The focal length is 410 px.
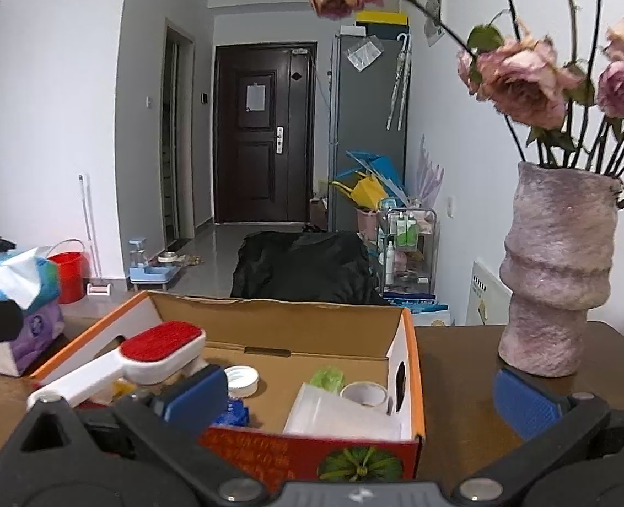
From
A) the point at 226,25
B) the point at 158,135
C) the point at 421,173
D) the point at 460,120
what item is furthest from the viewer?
the point at 226,25

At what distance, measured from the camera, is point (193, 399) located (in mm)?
106

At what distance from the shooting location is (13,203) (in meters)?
2.61

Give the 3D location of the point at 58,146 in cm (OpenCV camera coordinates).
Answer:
(-186.1, -78.1, 250.4)

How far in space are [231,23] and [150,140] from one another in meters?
2.13

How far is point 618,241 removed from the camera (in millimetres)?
618

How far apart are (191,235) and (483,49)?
13.290 feet

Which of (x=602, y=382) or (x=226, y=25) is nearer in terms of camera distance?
(x=602, y=382)

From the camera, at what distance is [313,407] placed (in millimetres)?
295

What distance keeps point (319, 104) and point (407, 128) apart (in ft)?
6.41

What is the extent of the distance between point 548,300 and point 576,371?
134mm

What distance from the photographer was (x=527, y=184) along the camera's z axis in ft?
1.30

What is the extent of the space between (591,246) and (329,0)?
1.133ft

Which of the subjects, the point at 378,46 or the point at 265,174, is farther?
the point at 265,174

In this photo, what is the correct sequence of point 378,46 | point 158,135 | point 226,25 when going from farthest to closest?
point 226,25 → point 158,135 → point 378,46

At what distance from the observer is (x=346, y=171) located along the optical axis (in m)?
2.98

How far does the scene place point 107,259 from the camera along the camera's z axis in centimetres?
274.3

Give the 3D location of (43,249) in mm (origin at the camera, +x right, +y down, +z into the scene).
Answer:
(-2093, -53, 2694)

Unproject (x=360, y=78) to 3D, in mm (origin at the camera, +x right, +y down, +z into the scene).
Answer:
(324, -1285, 2807)

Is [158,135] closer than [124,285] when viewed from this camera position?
No

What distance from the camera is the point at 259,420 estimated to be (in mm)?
375

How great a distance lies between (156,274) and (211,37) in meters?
3.10

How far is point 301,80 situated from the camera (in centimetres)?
449.6
